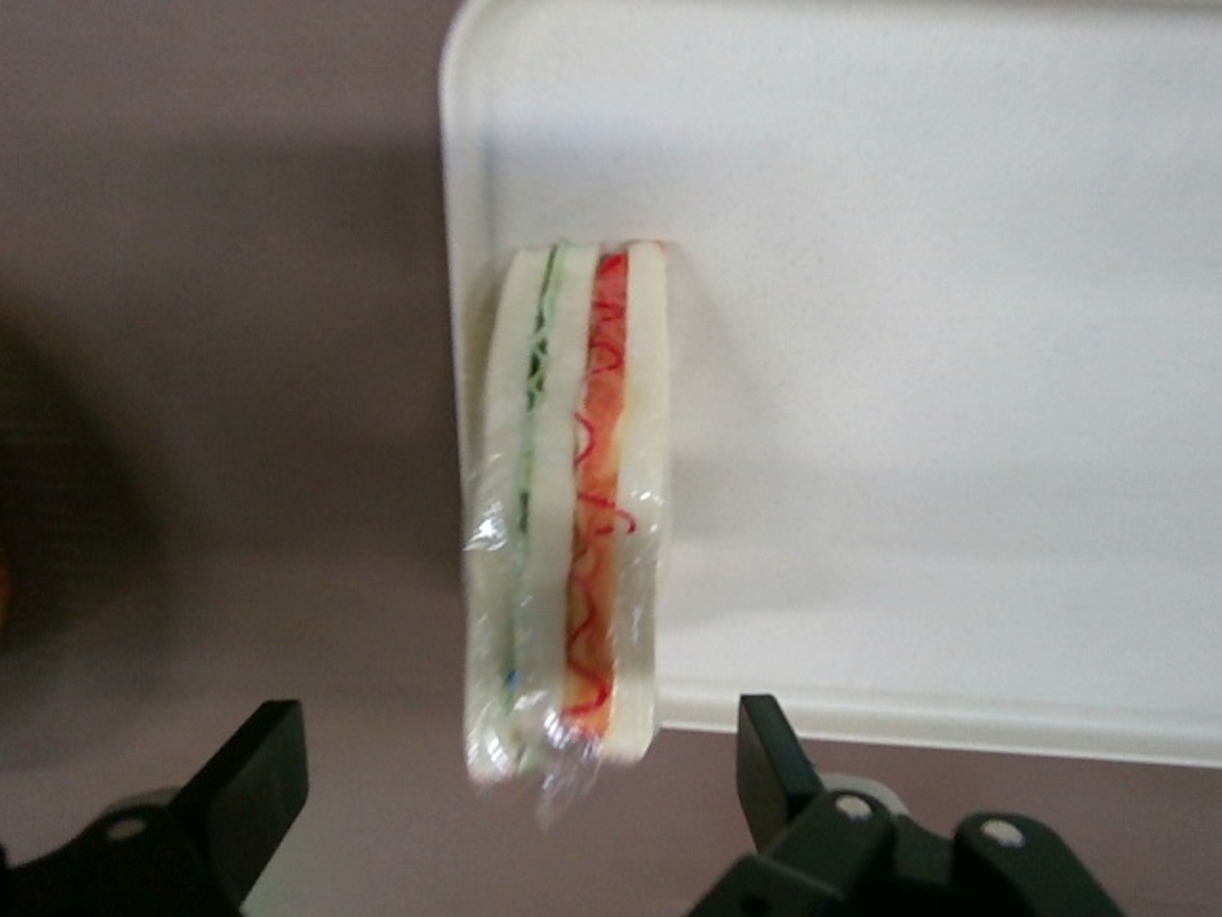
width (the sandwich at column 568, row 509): 2.0 inches.
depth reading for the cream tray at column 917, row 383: 9.5 inches.
